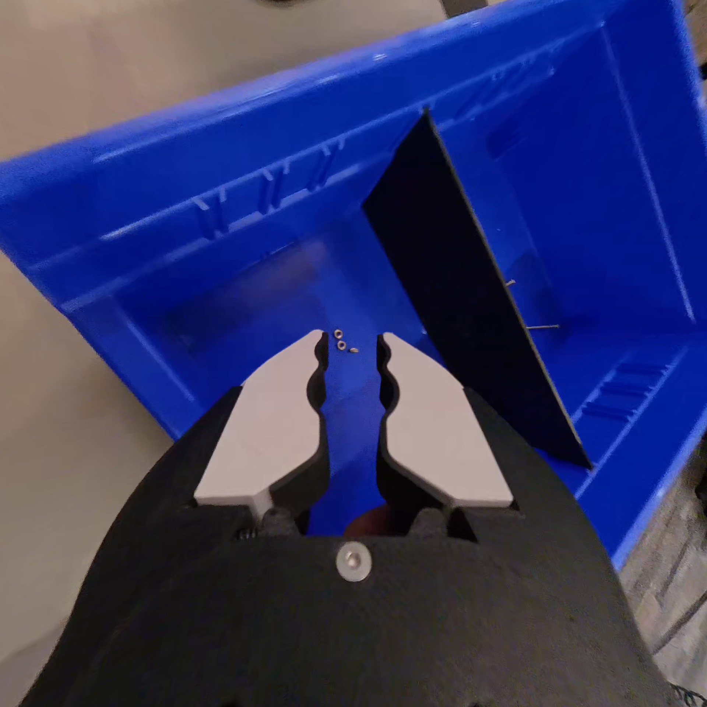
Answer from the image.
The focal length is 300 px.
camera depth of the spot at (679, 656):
75 in.
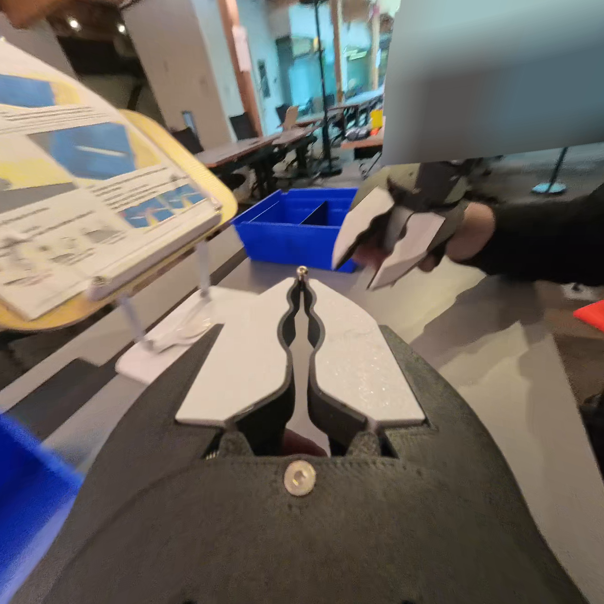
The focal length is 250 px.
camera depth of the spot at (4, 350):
61 in.
